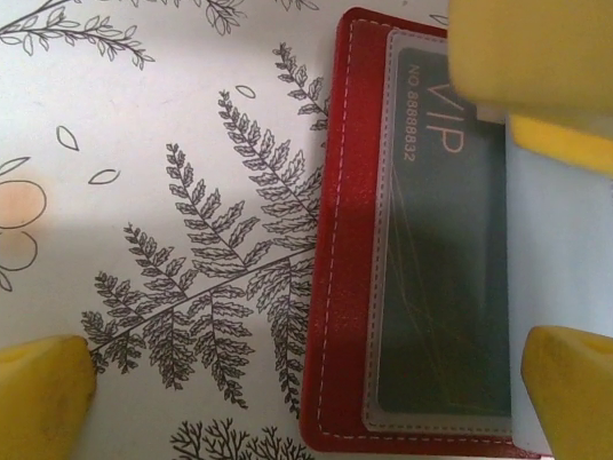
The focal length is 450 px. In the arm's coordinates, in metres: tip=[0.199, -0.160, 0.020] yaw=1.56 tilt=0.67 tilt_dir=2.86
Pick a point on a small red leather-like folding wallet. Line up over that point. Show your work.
Small red leather-like folding wallet: at (340, 255)
Where the gripper would land: (302, 346)
Error right in the image: about 0.009 m
Error up in the image: about 0.019 m
Image right, in the arm's axes = (cos(yaw), sin(yaw)) = (cos(1.56), sin(1.56)) = (0.011, 1.000)
Image up, in the arm's axes = (-sin(yaw), cos(yaw)) = (-1.000, 0.011)
Move = error right * image right + error up * image up = 0.009 * (0.011, 1.000) + 0.019 * (-1.000, 0.011) = (-0.019, 0.009) m
Target = tip + move = (0.199, -0.160) + (-0.019, 0.009) = (0.180, -0.151) m
Distance to move = sqrt((-0.019)^2 + 0.009^2) = 0.021 m
Lined up to begin with (within 0.02 m)? 0.021 >= 0.02, so no
